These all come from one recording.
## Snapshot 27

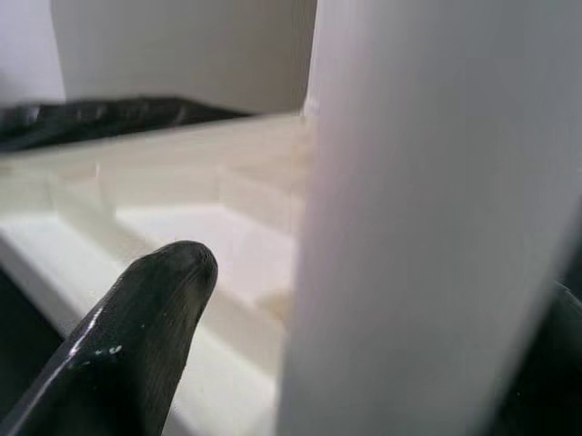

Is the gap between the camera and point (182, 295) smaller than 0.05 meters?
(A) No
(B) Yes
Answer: A
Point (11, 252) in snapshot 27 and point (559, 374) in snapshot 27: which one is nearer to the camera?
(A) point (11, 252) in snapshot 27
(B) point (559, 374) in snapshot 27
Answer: B
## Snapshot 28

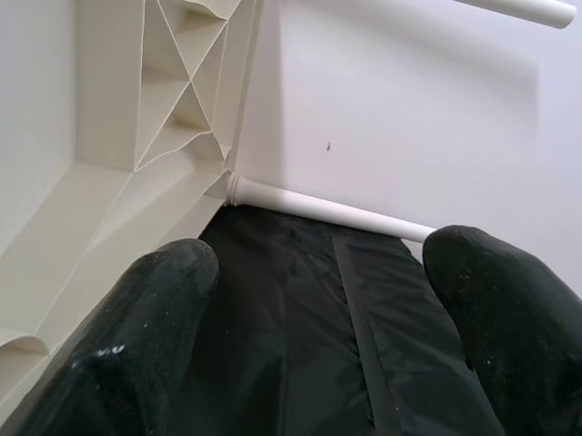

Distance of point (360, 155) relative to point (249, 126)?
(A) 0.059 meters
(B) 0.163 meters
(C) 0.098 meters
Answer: B
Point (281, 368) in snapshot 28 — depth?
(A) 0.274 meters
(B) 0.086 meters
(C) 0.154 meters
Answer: A
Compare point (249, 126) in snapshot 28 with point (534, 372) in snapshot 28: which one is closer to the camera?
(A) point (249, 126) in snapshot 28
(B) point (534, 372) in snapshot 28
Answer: B
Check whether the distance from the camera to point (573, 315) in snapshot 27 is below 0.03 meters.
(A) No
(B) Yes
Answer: A
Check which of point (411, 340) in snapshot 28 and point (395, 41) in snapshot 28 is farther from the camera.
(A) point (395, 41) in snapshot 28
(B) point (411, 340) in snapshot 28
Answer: A
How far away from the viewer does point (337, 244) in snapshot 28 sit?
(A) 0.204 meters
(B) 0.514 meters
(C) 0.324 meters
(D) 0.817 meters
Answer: B
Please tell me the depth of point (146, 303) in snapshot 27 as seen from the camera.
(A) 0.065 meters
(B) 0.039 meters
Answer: A
